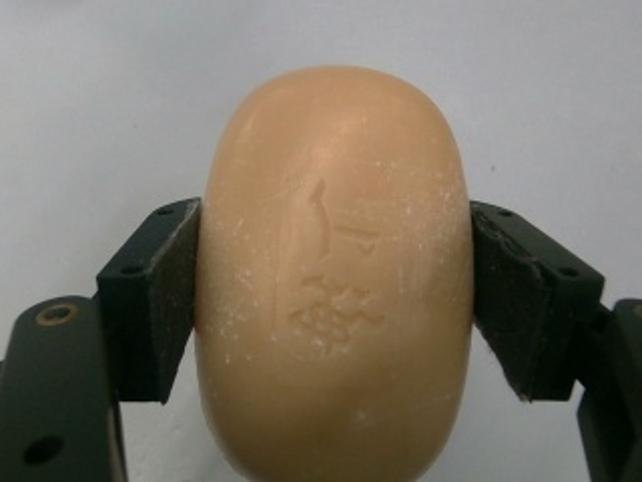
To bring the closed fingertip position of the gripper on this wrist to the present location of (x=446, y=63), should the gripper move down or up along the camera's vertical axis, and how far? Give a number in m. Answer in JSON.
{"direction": "up", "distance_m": 0.070}

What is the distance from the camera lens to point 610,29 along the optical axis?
0.620ft

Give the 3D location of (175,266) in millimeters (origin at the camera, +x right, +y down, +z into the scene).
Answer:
(-28, 5, 82)

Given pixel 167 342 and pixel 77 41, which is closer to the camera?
pixel 167 342

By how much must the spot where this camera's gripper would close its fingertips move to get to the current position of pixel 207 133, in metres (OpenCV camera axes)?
(-0.046, -0.039, 0.067)

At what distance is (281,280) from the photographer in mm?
80

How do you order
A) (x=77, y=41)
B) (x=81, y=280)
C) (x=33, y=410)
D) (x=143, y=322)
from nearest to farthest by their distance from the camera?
(x=33, y=410), (x=143, y=322), (x=81, y=280), (x=77, y=41)

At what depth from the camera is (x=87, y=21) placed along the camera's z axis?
0.611ft

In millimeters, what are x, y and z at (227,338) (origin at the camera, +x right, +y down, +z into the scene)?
(-18, 19, 82)

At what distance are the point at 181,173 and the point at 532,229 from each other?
5.11 inches

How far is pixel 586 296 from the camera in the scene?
2.87 inches

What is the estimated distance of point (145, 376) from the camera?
0.245 feet

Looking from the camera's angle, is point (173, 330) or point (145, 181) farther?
point (145, 181)

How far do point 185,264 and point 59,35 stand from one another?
0.530 feet

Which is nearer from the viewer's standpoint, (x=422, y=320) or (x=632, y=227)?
(x=422, y=320)

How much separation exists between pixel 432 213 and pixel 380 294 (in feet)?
0.064

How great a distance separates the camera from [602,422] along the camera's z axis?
6.9 centimetres

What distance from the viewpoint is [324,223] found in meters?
0.081

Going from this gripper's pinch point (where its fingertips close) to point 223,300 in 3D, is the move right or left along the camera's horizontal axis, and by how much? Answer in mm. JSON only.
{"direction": "left", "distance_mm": 19}

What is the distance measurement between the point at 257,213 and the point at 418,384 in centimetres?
4.4

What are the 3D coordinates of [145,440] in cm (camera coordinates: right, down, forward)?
(-6.1, 7.0, 14.8)

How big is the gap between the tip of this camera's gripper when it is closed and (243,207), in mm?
27

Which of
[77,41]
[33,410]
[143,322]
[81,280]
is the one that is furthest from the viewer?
[77,41]

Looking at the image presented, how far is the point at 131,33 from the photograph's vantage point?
0.608ft

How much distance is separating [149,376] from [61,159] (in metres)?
0.135

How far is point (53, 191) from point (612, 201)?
220 millimetres

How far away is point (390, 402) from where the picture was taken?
8.0 cm
